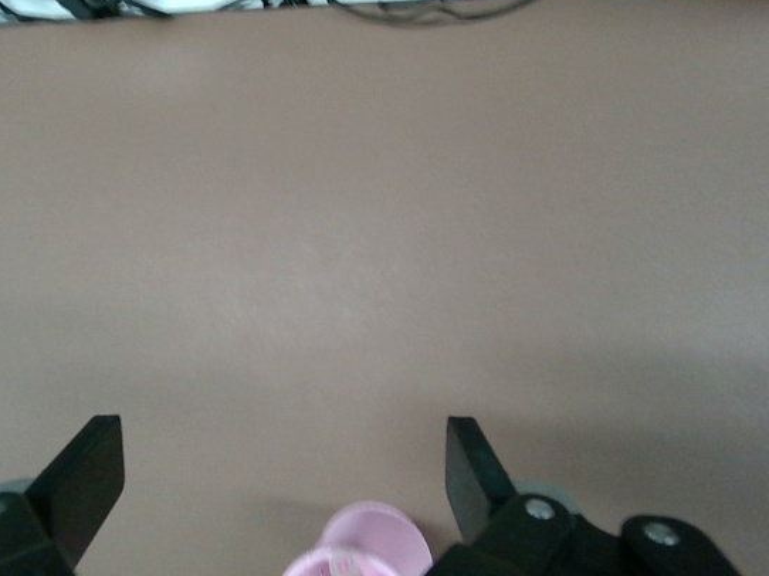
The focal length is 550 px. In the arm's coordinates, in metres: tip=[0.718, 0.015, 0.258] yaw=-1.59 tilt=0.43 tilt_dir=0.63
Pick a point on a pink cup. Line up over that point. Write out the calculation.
Pink cup: pixel (369, 539)
Spot straight below the gripper: (401, 408)
Offset right in the image ≈ -0.015 m
Offset up in the image ≈ -0.073 m
Image right, in the arm's axes = (cos(yaw), sin(yaw)) = (cos(-1.59), sin(-1.59)) = (-0.019, -1.000)
Image up, in the arm's axes = (-sin(yaw), cos(yaw)) = (1.000, -0.019)
Move = offset right · image right + offset up · image up = -0.015 · (-0.019, -1.000) + (-0.073) · (1.000, -0.019) = (-0.073, 0.016) m
Goal = tip + move = (0.718, 0.015) + (-0.073, 0.016) = (0.645, 0.031) m
Length of the move = √((-0.073)² + 0.016²) = 0.075 m
Lined up already (within 0.02 m)? 0.075 ≥ 0.02, so no
